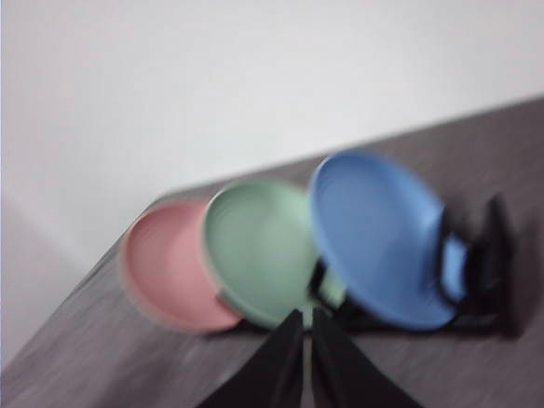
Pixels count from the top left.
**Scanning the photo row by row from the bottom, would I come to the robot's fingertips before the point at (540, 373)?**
No.

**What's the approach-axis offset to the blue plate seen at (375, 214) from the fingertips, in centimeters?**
31.3cm.

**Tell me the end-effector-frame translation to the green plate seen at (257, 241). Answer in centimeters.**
5.9cm to the left, 13.5cm down, 36.5cm forward.

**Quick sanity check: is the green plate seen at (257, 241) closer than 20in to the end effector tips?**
Yes.

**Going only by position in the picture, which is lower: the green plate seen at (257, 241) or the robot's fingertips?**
The robot's fingertips.

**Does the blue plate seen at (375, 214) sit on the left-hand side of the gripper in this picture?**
No.

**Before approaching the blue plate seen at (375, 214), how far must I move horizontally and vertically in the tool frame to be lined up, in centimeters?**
7.4cm to the right, 8.1cm down.

